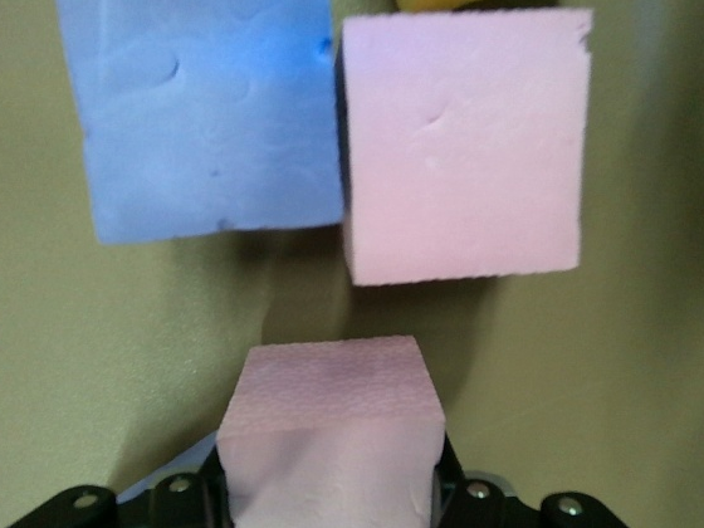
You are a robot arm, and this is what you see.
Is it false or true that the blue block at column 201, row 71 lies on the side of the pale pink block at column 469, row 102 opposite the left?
false

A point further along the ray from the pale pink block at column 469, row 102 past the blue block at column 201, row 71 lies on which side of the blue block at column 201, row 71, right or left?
left

